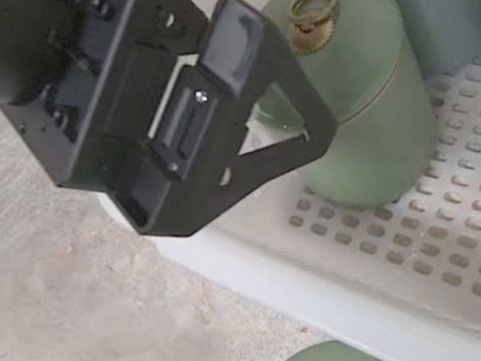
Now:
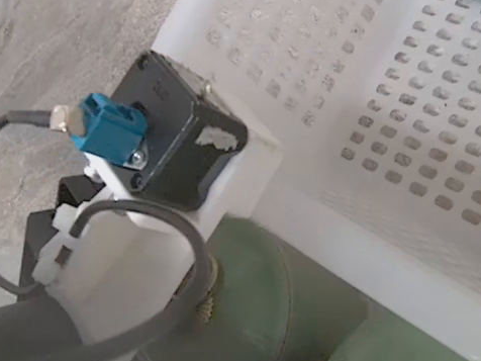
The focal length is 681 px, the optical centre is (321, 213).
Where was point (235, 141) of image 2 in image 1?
moved
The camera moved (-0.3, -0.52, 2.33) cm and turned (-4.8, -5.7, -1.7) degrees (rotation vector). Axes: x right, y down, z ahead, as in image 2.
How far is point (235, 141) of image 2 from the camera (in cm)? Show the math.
Same point in image 1: it moved, so can't triangulate
Depth by eye: about 20.7 cm
